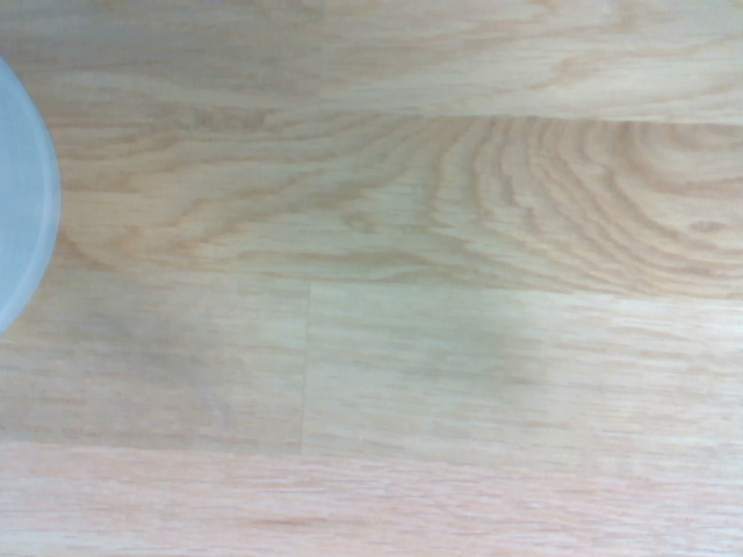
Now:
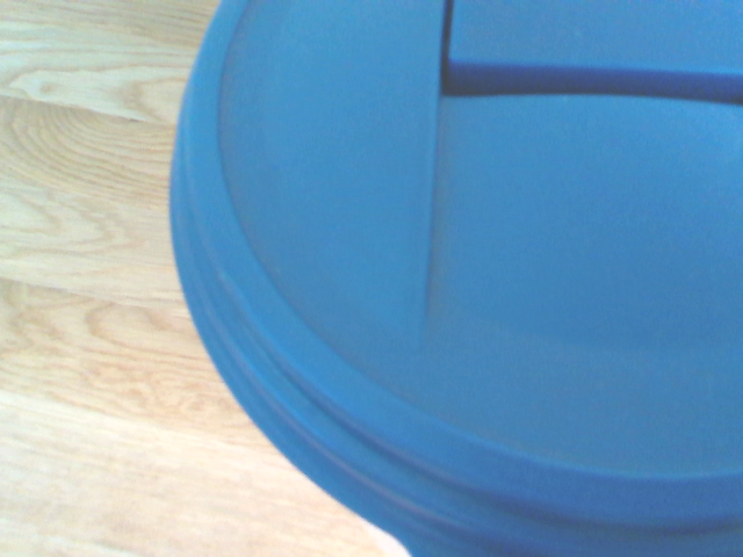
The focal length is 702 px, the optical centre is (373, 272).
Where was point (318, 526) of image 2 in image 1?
out of view
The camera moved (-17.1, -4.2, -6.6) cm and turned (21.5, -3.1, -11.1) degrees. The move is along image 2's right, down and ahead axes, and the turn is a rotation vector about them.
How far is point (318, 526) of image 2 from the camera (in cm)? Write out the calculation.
Same point in image 1: out of view, so can't triangulate
Depth ≈ 28.5 cm
